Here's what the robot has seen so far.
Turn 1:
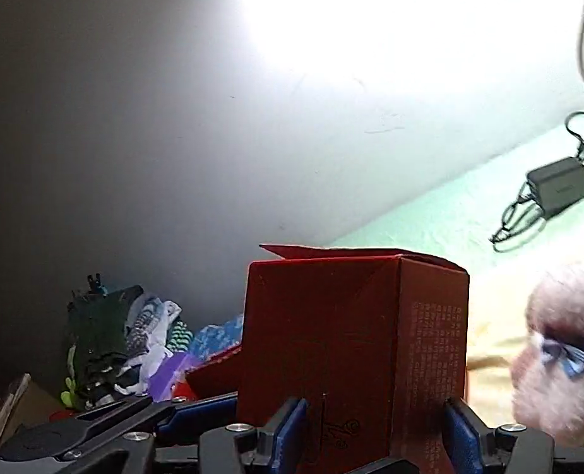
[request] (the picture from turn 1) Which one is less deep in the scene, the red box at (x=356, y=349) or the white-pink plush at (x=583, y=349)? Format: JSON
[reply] {"value": "red box"}
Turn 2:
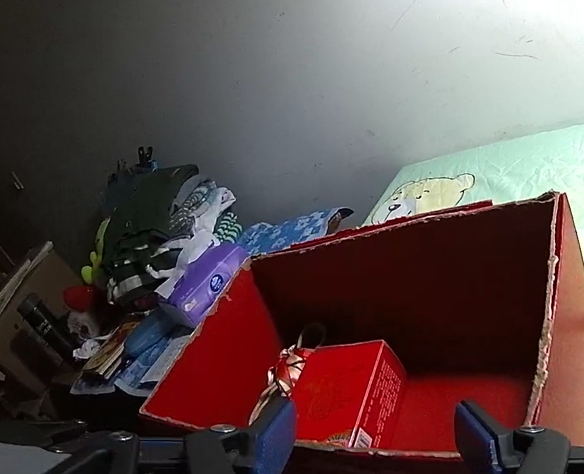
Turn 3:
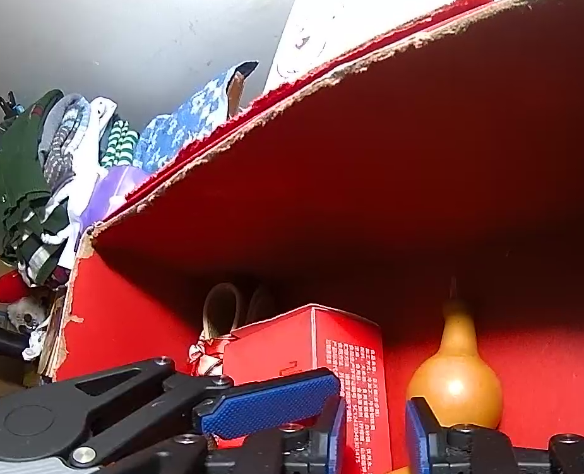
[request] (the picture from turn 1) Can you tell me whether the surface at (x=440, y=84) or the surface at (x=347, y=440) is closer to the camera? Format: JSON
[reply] {"value": "surface at (x=347, y=440)"}
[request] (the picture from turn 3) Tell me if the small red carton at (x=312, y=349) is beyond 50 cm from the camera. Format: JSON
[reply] {"value": false}
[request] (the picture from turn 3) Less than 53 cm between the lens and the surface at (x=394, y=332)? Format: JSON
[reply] {"value": true}
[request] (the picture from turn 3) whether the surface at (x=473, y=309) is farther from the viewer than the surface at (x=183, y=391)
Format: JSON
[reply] {"value": true}
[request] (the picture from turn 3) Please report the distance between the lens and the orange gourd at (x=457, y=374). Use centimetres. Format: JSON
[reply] {"value_cm": 16.2}
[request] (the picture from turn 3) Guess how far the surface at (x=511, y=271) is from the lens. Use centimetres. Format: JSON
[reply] {"value_cm": 19.8}
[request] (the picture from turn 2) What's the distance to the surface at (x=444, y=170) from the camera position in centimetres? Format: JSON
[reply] {"value_cm": 70.2}
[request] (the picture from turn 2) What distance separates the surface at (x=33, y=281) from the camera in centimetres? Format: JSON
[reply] {"value_cm": 120.1}
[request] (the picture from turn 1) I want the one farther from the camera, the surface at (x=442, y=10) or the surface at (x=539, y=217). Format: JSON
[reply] {"value": "surface at (x=442, y=10)"}
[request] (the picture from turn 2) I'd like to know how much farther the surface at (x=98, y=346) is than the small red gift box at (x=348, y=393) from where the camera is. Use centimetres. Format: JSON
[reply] {"value_cm": 63.1}
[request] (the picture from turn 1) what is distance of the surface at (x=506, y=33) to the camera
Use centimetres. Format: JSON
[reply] {"value_cm": 57.6}
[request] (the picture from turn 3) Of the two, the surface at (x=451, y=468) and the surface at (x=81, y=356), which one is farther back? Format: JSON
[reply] {"value": "surface at (x=81, y=356)"}
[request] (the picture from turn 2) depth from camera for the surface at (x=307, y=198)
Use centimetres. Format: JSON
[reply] {"value_cm": 97.3}
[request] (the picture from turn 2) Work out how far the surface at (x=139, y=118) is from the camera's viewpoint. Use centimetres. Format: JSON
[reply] {"value_cm": 107.6}
